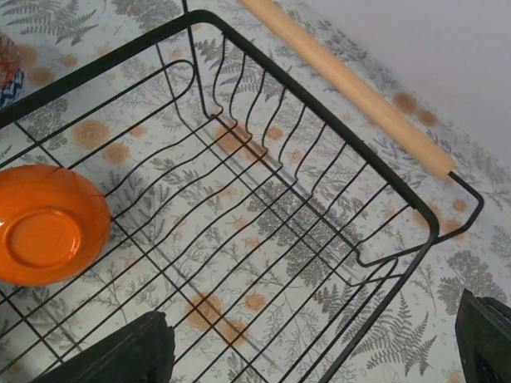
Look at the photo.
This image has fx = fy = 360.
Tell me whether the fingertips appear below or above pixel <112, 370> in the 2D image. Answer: In the 2D image, the fingertips are above pixel <112, 370>.
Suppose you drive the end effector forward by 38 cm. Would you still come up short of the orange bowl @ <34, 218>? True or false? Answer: False.
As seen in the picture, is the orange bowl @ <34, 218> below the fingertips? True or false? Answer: False.
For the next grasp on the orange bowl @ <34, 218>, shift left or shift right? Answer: Left, I think.
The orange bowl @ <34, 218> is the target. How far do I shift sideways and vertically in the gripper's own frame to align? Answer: Move the gripper 23.4 cm to the left and 6.6 cm down.
